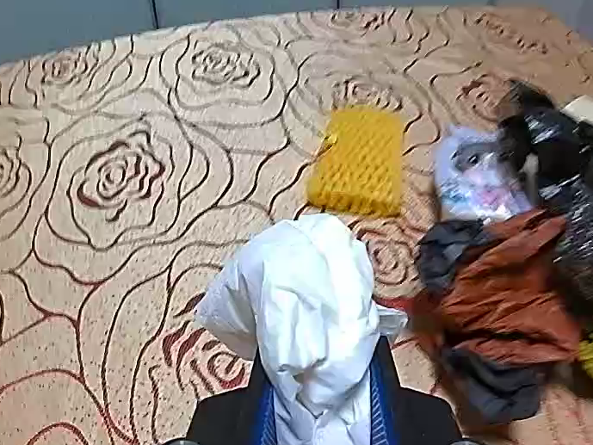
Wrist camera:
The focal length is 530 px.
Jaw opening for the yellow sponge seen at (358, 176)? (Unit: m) 0.044 m
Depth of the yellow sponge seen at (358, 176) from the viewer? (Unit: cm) About 27.3 cm.
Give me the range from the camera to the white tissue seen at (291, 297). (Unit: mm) 104 mm or so.
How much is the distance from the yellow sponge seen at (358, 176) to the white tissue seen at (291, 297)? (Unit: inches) That's roughly 6.9 in.
